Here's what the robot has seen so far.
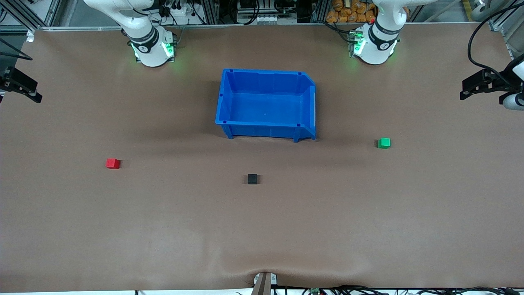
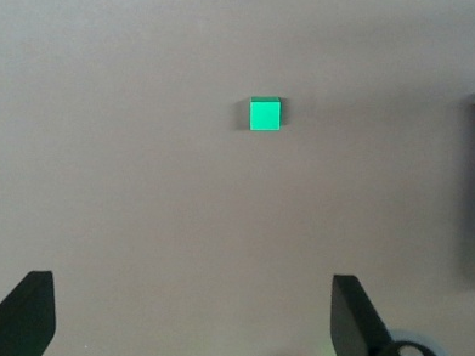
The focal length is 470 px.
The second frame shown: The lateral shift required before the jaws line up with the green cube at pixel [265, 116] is 6.0 centimetres right.
